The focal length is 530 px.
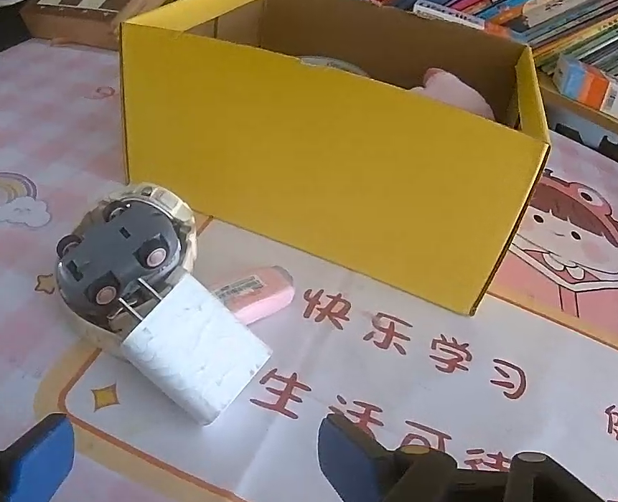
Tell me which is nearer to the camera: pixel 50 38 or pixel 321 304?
pixel 321 304

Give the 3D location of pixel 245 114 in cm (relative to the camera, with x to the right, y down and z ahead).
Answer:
(-3.3, -7.5, 28.5)

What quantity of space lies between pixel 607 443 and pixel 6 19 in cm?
71.3

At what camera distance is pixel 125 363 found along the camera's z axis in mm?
243

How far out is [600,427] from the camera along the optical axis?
10.53 inches

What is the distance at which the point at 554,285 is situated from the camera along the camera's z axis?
0.36 m

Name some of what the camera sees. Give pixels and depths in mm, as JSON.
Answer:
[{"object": "pink eraser", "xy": [258, 285], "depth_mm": 277}, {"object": "grey toy car", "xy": [122, 249], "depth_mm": 242}, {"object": "yellow cardboard box", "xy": [319, 156], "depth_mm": 285}, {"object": "white plug charger", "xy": [194, 361], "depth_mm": 213}]

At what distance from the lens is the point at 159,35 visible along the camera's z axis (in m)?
0.27

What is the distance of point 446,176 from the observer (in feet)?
0.87

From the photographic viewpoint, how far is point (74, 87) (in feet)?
1.52

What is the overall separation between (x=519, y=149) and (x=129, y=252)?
0.19 meters

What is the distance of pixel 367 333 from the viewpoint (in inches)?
11.35

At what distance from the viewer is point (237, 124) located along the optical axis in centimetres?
29.0

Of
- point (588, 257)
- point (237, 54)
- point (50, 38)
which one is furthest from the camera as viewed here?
point (50, 38)

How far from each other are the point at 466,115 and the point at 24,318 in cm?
24.6

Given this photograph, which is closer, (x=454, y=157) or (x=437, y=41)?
(x=454, y=157)

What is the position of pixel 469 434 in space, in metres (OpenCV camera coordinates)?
(0.083, 0.089, 0.250)

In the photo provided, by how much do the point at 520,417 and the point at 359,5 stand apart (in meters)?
0.34
